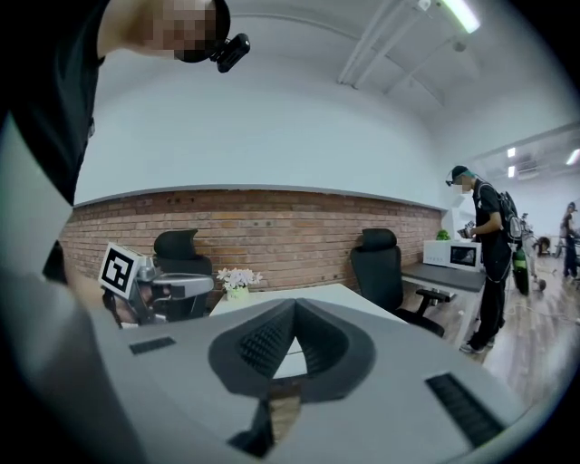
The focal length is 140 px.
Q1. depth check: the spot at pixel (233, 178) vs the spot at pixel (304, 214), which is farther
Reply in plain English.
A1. Of the spot at pixel (233, 178) and the spot at pixel (304, 214), the camera is farther from the spot at pixel (304, 214).

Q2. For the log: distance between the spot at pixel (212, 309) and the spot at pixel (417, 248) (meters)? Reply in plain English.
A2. The Euclidean distance from the spot at pixel (212, 309) to the spot at pixel (417, 248) measures 2.157 m.

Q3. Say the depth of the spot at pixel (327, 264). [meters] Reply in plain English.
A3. Judging by eye, the spot at pixel (327, 264) is 1.018 m from the camera.

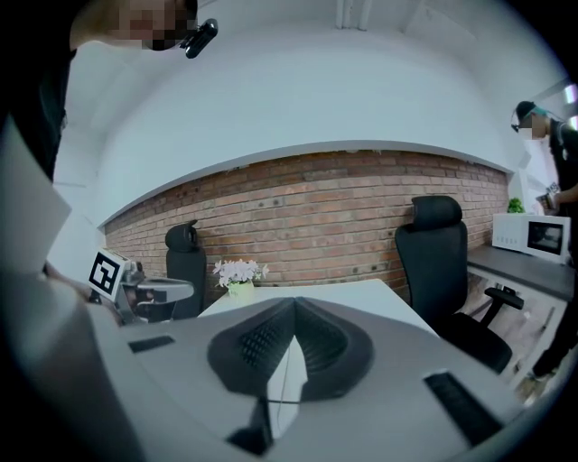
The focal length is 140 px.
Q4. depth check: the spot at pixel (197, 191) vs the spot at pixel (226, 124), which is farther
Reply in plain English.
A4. Of the spot at pixel (197, 191) and the spot at pixel (226, 124), the camera is farther from the spot at pixel (197, 191).

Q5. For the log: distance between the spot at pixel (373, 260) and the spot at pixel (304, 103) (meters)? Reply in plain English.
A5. The Euclidean distance from the spot at pixel (373, 260) to the spot at pixel (304, 103) measures 0.906 m.

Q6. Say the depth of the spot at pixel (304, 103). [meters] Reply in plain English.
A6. Judging by eye, the spot at pixel (304, 103) is 0.538 m from the camera.

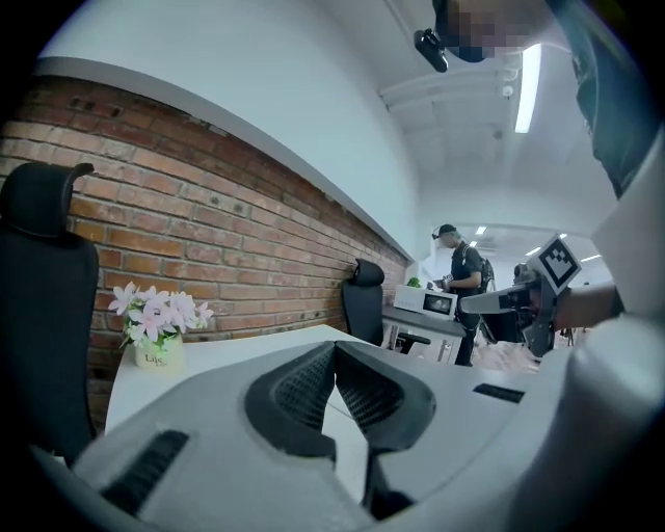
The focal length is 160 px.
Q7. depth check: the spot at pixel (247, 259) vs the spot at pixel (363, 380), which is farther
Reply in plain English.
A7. Of the spot at pixel (247, 259) and the spot at pixel (363, 380), the camera is farther from the spot at pixel (247, 259).

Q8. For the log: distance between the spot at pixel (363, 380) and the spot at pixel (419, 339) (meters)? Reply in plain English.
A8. The Euclidean distance from the spot at pixel (363, 380) to the spot at pixel (419, 339) measures 1.249 m.

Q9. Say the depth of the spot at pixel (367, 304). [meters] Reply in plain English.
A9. Judging by eye, the spot at pixel (367, 304) is 1.038 m from the camera.

